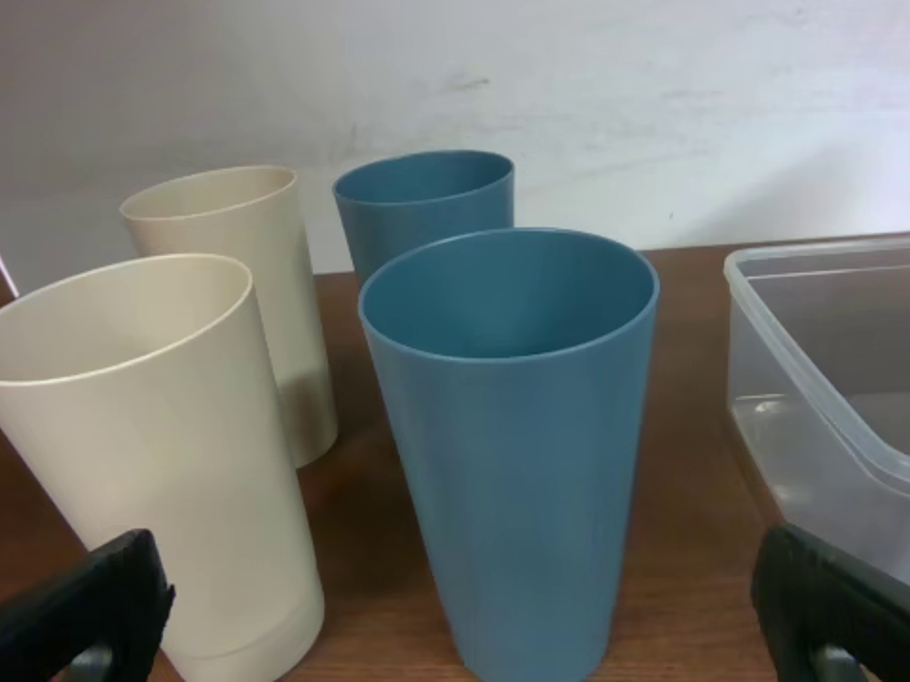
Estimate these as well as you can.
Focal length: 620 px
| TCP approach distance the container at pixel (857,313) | 256 mm |
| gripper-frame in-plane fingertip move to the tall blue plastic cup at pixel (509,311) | right: 17 mm, down: 23 mm |
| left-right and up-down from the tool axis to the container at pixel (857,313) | right: 227 mm, down: 69 mm |
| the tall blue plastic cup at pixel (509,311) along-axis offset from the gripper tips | 151 mm |
